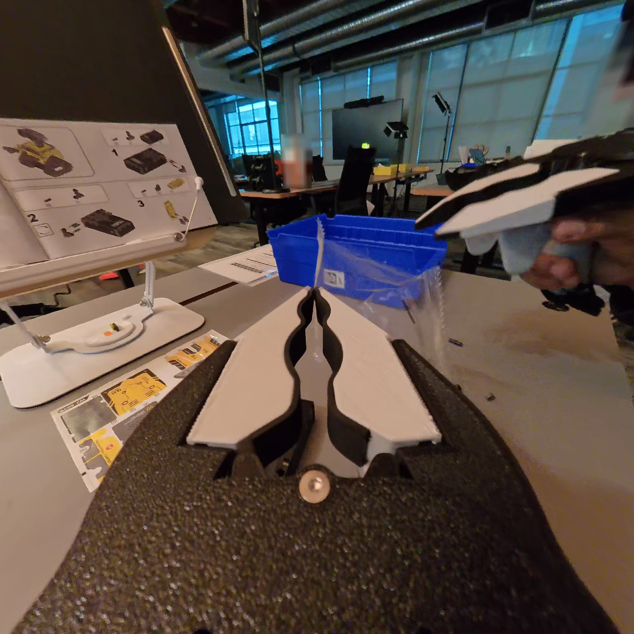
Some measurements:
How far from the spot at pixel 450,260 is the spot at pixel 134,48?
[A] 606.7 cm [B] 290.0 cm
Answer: B
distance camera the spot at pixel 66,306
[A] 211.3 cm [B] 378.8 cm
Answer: A
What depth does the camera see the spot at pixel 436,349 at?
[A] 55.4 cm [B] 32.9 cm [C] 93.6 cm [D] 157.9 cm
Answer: B
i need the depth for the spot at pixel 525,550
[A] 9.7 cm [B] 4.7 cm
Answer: B
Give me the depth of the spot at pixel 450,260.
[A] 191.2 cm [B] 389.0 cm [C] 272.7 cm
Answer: C
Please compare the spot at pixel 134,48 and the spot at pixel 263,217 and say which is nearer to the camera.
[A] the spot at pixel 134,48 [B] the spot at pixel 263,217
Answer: A
